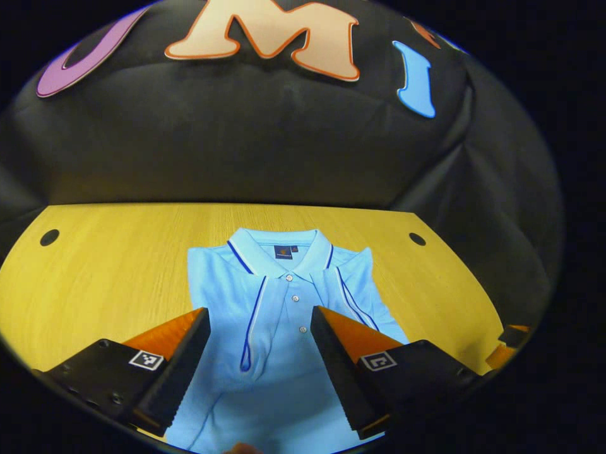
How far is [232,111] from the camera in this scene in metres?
0.254

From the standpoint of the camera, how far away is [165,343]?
0.235ft

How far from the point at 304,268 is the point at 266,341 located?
0.128 meters

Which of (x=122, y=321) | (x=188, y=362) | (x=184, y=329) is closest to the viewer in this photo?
(x=188, y=362)

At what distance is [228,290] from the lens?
0.698 ft

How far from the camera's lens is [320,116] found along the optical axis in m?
0.308

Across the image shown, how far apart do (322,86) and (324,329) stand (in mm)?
378

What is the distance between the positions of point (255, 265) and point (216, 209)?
0.174m

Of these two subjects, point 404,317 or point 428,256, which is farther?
point 428,256

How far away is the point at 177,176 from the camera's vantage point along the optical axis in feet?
0.975

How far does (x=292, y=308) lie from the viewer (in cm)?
21.8

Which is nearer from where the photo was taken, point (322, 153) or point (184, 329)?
point (184, 329)

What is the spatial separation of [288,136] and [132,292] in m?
0.359

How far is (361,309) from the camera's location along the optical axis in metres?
0.232

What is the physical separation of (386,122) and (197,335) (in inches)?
19.15

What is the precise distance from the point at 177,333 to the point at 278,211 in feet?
1.099

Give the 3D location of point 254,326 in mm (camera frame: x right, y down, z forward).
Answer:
(-45, 116, 179)

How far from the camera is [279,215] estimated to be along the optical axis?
0.391 m

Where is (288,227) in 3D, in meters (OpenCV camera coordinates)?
(-0.027, 0.002, 0.365)

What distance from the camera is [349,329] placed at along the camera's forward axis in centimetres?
11.1

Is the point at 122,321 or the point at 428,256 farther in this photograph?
the point at 428,256

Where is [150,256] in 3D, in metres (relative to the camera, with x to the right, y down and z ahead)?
(-0.210, 0.047, 0.220)

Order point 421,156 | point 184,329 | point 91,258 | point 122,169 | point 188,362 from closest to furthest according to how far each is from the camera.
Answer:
1. point 188,362
2. point 184,329
3. point 91,258
4. point 122,169
5. point 421,156
